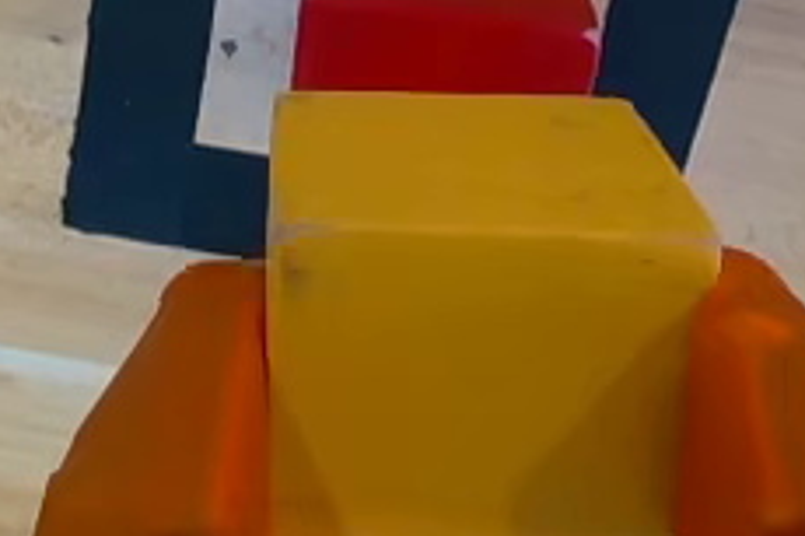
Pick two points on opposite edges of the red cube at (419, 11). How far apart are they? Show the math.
Physical size ≈ 4.2 cm
Edges: (300, 8), (598, 16)
Size in pixels = √((598 − 300)² + (16 − 8)²) = 298 px
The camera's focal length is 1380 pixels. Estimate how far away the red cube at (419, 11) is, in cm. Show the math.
Depth = focal length × physical size ÷ size in pixels = 1380 × 4.2 ÷ 298 = 19.4 cm
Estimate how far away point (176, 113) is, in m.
0.230
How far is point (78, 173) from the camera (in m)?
0.235
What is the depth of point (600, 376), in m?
0.130
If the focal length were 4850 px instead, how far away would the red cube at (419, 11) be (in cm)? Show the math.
Depth = focal length × physical size ÷ size in pixels = 4850 × 4.2 ÷ 298 = 68.4 cm
